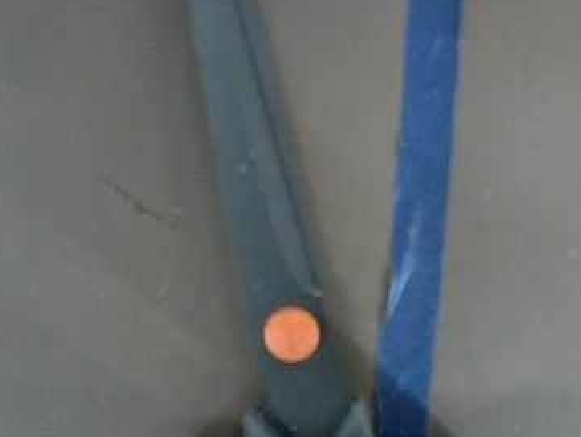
Quick one: depth of the spot at pixel [427, 76] (millimeters)?
Answer: 139 millimeters
In this picture, how far from the camera is the spot at pixel [211, 58] (millimeters)?
Answer: 136 millimeters
What depth does the camera see the spot at pixel [540, 408] at (millimeters)?
Answer: 147 millimeters
Is the separation between the spot at pixel [560, 5] and the camera under 100 millimeters? Answer yes or no.
Answer: No
So how far away from us is the spot at pixel [337, 257] in this picture (millimeters)?
Answer: 142 millimeters
